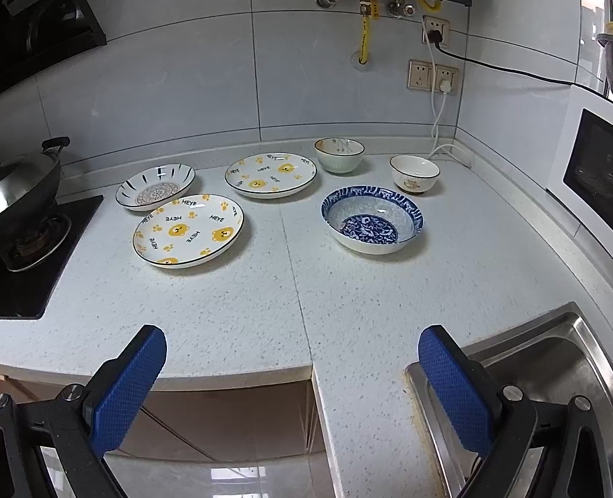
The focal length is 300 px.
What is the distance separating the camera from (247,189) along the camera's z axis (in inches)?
24.15

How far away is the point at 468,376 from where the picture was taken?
3.01 inches

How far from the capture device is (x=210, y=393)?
361 mm

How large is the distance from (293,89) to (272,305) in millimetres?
522

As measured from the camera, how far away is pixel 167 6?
1.446 feet

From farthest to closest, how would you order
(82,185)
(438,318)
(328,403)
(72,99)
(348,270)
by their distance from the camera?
(82,185), (72,99), (348,270), (438,318), (328,403)

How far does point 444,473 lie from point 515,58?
2.609 ft

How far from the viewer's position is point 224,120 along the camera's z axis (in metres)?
0.659

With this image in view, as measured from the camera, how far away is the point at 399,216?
1.680ft

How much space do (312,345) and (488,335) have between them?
0.243 metres

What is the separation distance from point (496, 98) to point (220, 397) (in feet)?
2.869

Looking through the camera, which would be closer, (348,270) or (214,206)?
(348,270)

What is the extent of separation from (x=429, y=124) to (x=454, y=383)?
0.851m

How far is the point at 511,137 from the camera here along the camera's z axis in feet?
1.872

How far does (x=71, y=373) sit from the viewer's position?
28.1 cm

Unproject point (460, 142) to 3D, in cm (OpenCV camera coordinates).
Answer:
(47.0, -31.8, 77.8)

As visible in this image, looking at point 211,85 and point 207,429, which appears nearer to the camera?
point 207,429

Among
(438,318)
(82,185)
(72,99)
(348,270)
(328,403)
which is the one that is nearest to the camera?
(328,403)

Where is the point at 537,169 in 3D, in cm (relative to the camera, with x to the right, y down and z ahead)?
(52.7, -17.3, 51.1)

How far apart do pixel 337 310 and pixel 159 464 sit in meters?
0.952

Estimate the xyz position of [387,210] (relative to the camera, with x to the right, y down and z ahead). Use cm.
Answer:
(14.8, -6.9, 52.9)

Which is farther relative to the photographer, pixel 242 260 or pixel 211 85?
pixel 211 85

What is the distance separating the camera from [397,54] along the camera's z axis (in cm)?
61.9
